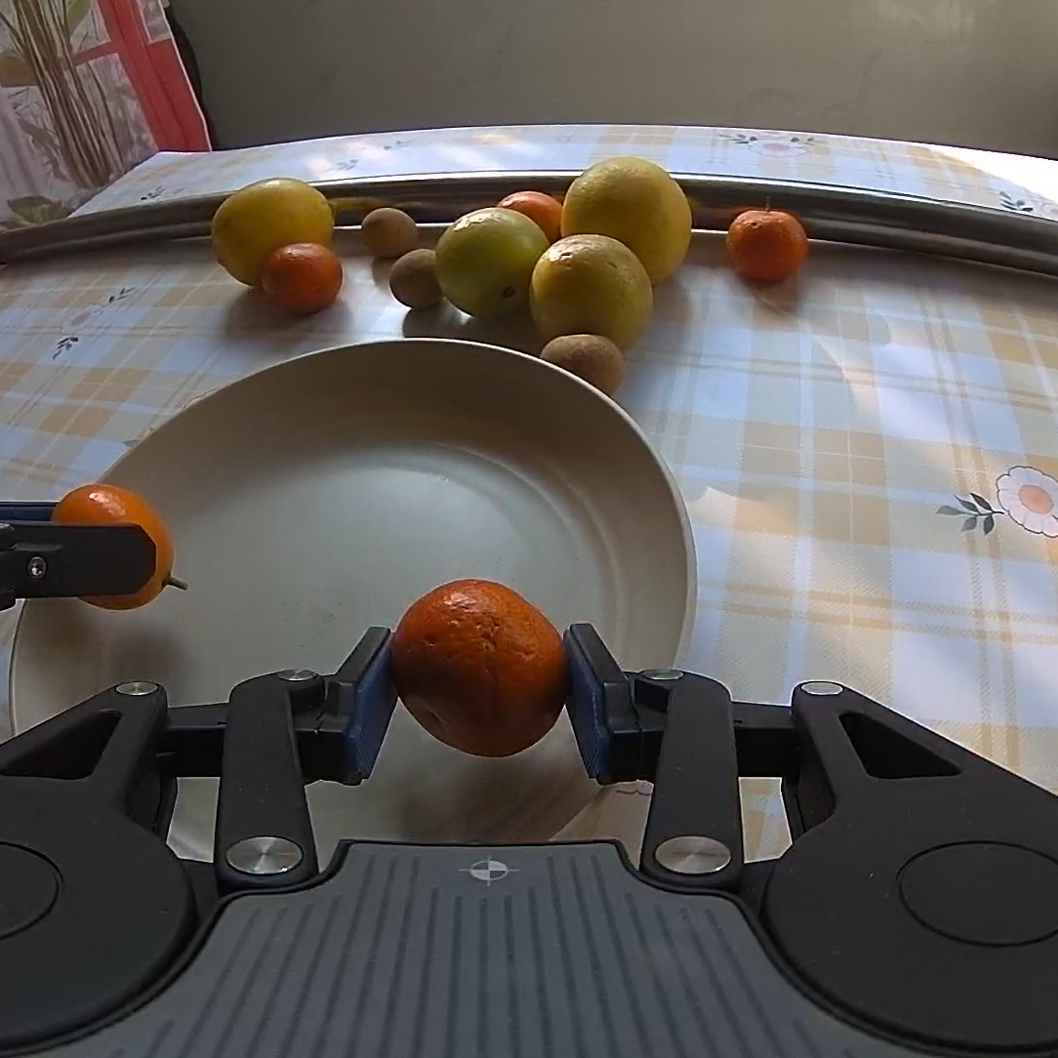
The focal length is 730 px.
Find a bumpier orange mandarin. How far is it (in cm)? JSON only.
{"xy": [480, 664], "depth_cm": 12.1}
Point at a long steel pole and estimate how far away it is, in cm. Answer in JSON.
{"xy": [903, 223], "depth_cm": 28.5}
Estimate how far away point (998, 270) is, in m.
0.278
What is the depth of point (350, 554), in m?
0.224
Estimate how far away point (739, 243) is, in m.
0.290
